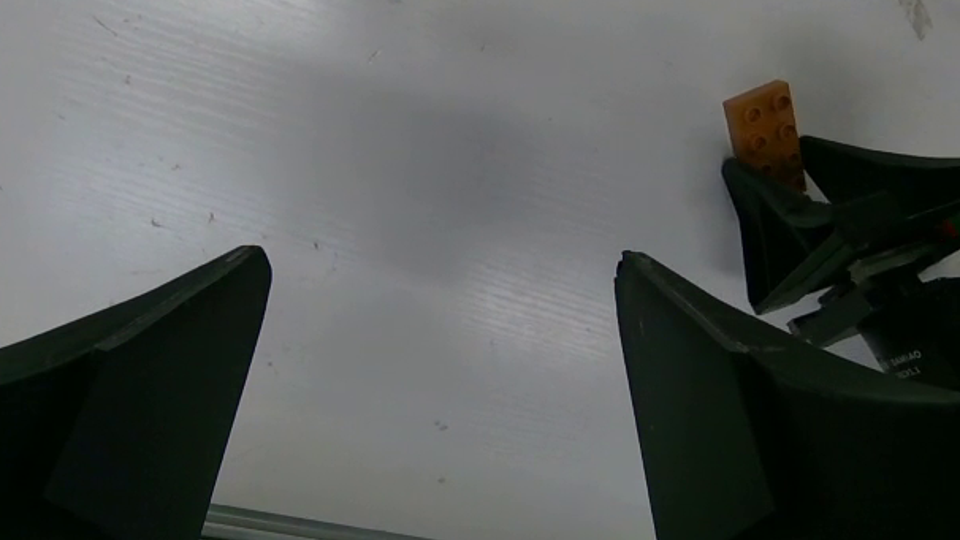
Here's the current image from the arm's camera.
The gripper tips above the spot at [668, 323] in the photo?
Yes.
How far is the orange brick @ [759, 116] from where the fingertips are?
Distance is 23.7 cm.
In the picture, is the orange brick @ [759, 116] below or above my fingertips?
The orange brick @ [759, 116] appears above the fingertips in the picture.
